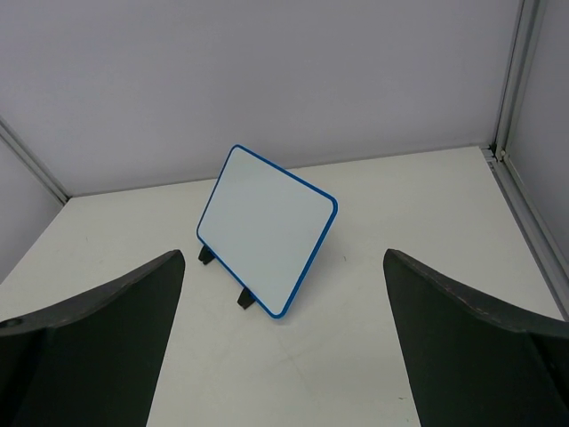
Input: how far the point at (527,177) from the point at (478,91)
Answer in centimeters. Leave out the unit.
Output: 19.8
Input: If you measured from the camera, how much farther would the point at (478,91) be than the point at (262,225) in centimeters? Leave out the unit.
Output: 9.4
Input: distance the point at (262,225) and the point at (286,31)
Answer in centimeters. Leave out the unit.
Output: 37.7
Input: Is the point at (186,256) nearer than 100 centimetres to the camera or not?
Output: yep
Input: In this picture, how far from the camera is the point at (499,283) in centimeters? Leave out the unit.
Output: 52.3
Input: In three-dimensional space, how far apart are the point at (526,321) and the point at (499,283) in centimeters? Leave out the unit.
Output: 52.8
